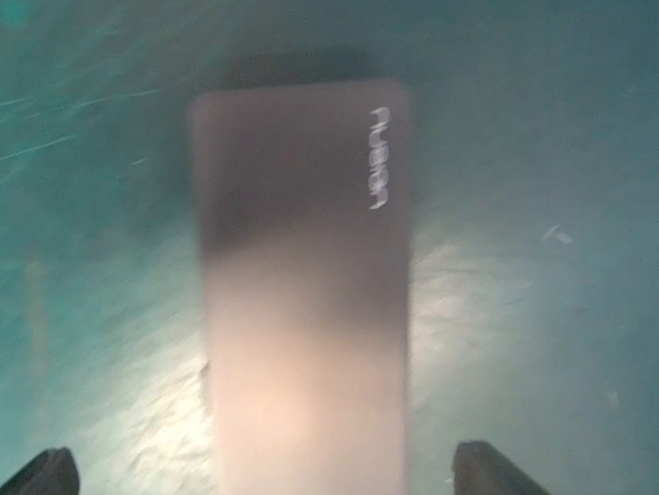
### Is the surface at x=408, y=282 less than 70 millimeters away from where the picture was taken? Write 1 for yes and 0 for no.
0

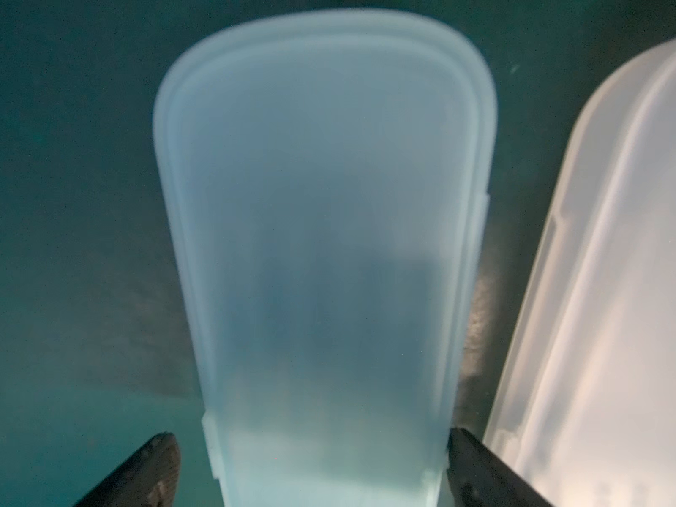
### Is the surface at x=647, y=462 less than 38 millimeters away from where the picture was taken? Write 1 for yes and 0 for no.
0

